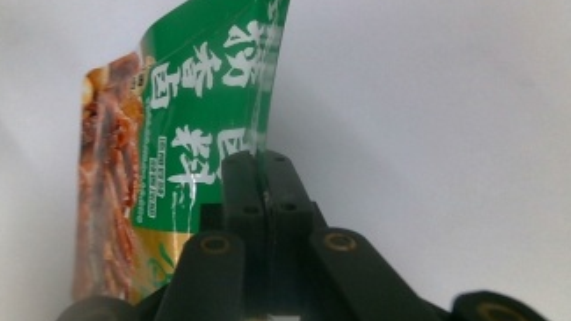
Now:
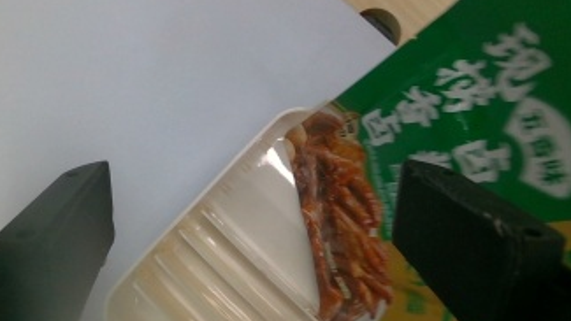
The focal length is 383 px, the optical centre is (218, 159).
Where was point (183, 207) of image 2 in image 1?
out of view
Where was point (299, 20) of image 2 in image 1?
out of view
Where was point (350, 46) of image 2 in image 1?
out of view
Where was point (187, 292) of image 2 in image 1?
out of view
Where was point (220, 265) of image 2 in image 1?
out of view
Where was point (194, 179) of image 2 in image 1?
out of view
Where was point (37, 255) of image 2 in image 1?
on the gripper
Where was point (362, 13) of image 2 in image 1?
out of view
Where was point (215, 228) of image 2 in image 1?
out of view
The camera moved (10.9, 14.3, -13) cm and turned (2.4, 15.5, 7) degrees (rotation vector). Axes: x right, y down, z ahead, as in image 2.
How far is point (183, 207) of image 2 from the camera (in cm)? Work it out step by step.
Match in image 1: out of view, so can't triangulate
Estimated depth ≈ 33.5 cm
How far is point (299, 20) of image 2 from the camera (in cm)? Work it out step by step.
Match in image 1: out of view, so can't triangulate
Estimated depth ≈ 35.4 cm
